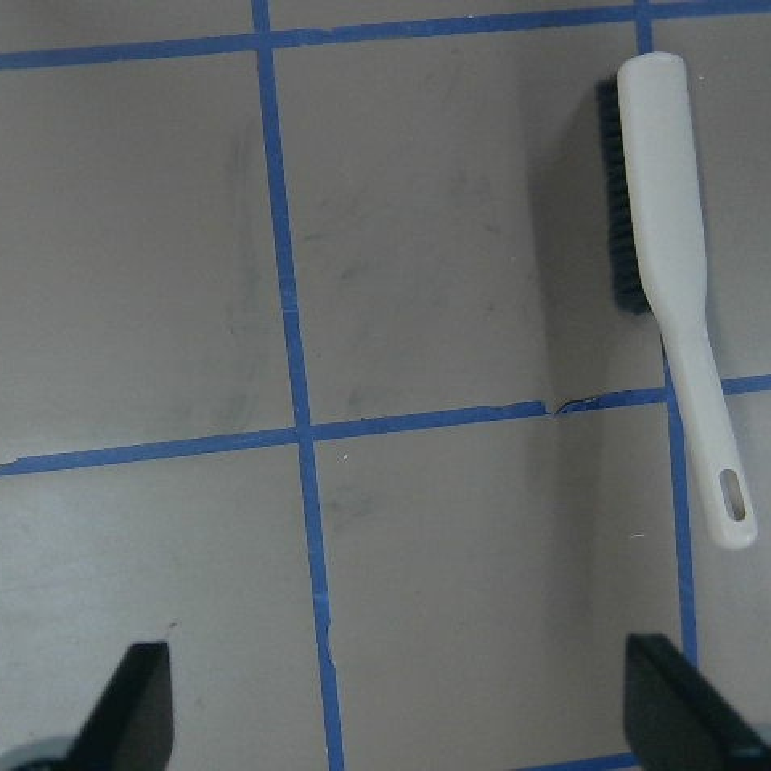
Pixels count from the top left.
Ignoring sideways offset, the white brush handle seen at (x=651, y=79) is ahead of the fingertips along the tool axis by 280 mm.
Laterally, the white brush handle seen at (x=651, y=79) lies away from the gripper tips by 165 mm right.
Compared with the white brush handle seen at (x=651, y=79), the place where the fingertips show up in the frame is lower.
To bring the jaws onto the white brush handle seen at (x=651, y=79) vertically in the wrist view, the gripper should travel 207 mm up.
